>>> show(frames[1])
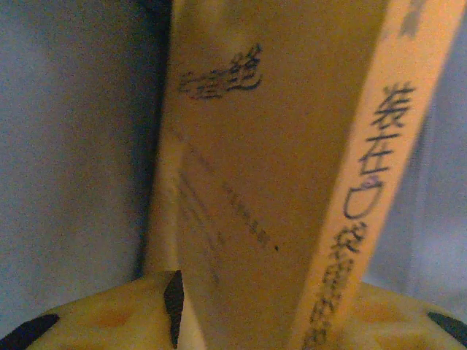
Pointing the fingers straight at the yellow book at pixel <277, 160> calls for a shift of 1cm right and 5cm up.
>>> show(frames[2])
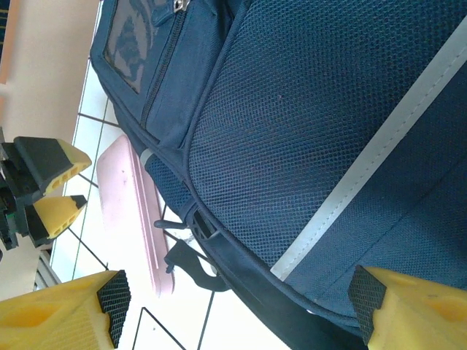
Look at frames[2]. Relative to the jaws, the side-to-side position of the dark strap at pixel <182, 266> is 5cm left.
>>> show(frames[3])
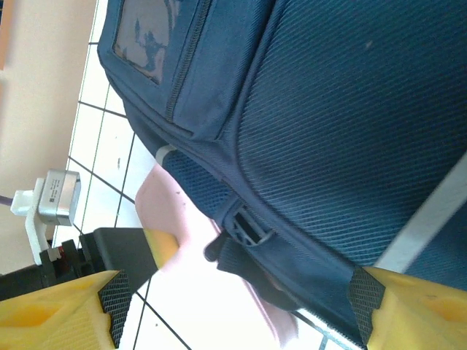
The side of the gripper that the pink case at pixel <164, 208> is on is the left.
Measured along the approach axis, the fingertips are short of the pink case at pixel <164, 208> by 19cm.
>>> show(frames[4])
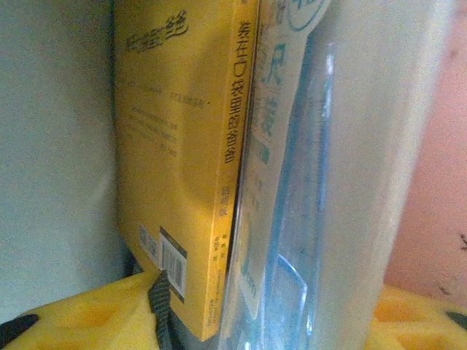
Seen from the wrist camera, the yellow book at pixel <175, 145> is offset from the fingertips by 3cm left.
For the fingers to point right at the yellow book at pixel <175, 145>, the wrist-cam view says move up.
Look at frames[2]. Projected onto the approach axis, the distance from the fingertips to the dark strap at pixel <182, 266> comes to 15cm.
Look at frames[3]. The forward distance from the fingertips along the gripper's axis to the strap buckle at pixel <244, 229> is 7cm.
